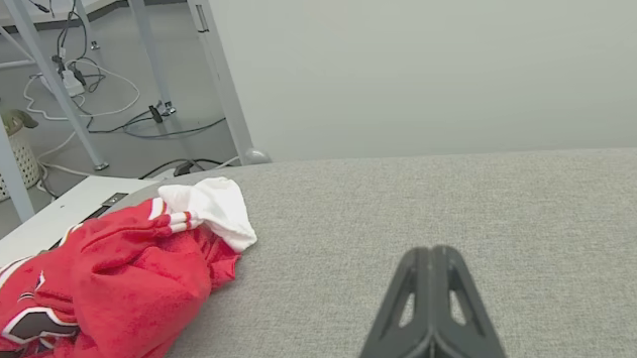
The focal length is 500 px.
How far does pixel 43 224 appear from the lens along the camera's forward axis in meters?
0.877

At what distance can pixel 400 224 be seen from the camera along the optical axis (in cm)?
35.9

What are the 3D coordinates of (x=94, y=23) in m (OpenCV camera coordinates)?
(-1.214, -0.849, 3.053)

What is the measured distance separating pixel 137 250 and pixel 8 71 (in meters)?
2.503

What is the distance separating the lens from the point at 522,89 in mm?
625

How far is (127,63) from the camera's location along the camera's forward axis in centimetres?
225.0

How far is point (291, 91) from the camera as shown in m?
0.725

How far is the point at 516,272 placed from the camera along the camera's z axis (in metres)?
0.290

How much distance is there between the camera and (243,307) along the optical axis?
32.1 cm

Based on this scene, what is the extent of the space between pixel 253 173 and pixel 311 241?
0.498 feet

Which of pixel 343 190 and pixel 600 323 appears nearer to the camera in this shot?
pixel 600 323

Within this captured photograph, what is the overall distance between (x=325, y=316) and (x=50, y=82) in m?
1.256

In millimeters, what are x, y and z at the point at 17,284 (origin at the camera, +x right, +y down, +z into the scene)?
(-211, 76, 381)

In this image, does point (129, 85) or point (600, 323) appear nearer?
point (600, 323)

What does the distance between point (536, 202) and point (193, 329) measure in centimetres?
25.5

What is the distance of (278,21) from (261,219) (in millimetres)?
354

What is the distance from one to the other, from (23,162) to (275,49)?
953mm

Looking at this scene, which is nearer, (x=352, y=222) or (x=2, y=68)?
(x=352, y=222)

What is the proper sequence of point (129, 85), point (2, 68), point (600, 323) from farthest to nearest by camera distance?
1. point (2, 68)
2. point (129, 85)
3. point (600, 323)

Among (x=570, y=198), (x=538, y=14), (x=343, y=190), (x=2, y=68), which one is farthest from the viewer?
(x=2, y=68)

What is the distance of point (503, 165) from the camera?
41.7 cm

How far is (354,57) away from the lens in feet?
2.196

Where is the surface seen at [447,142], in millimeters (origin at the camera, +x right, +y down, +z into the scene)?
(186, -54, 698)
